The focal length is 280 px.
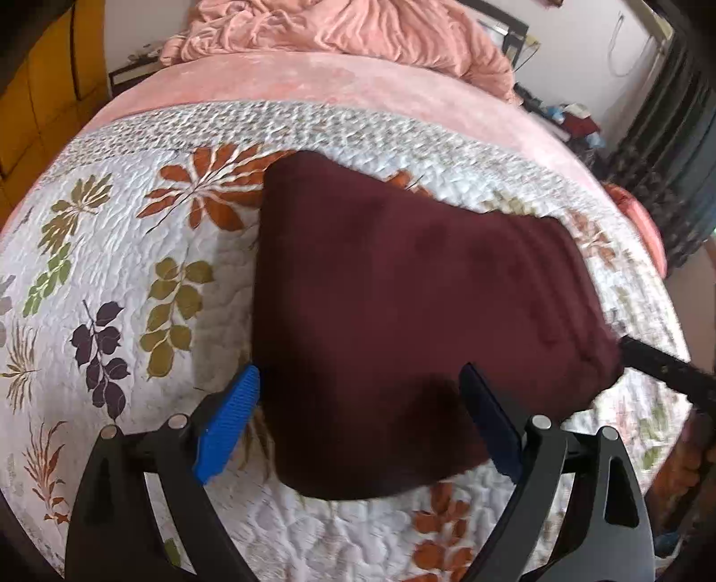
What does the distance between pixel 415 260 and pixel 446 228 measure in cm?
4.7

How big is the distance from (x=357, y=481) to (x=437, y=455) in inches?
1.52

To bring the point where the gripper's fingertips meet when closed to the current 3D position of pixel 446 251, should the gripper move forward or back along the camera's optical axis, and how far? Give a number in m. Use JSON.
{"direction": "forward", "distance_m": 0.035}

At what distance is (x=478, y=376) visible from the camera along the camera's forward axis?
0.098 metres

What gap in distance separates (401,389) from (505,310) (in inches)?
3.42

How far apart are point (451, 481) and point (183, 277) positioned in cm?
23.4

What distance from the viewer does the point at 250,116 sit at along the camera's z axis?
31.3cm

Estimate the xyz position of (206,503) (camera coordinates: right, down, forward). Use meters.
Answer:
(-0.035, 0.047, 0.041)

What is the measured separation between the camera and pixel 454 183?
0.308 meters

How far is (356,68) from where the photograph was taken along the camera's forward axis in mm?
593

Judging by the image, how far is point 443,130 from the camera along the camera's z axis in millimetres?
410

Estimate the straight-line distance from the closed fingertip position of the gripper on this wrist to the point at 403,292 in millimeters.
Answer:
43

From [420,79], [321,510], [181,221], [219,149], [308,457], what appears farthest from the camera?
[420,79]

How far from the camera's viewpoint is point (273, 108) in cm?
33.6

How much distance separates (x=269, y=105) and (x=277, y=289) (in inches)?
15.00

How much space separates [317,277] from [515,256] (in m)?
0.147

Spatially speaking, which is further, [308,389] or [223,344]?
[223,344]

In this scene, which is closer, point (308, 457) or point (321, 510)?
point (308, 457)

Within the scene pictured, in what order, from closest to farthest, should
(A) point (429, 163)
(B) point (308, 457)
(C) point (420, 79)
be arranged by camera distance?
(B) point (308, 457) < (A) point (429, 163) < (C) point (420, 79)

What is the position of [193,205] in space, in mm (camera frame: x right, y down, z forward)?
(-153, -82, 209)

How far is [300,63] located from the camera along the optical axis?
0.550m

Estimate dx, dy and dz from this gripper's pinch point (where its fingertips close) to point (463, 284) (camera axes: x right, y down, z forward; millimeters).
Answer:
(61, -41, 23)

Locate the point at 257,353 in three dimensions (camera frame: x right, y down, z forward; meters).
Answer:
(-0.049, 0.028, 0.125)

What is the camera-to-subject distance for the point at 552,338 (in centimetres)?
14.9

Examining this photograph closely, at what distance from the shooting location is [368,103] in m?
0.419

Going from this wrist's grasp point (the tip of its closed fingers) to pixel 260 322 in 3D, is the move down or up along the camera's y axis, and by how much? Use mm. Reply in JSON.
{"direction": "up", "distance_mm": 21}

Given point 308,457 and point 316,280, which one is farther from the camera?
point 316,280
